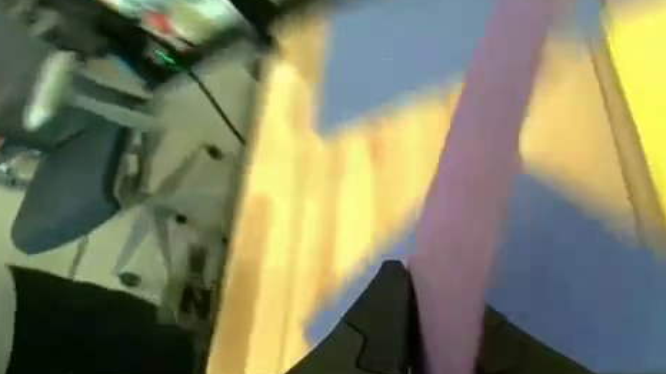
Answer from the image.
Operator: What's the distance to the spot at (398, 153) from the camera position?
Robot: The spot at (398, 153) sits about 45.3cm away.
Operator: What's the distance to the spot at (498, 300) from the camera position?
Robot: The spot at (498, 300) sits about 32.4cm away.
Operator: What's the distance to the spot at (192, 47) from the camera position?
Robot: The spot at (192, 47) sits about 78.8cm away.
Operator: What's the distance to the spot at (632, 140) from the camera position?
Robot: The spot at (632, 140) sits about 32.5cm away.
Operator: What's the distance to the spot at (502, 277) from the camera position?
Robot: The spot at (502, 277) sits about 33.0cm away.
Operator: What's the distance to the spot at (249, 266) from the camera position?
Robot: The spot at (249, 266) sits about 49.2cm away.
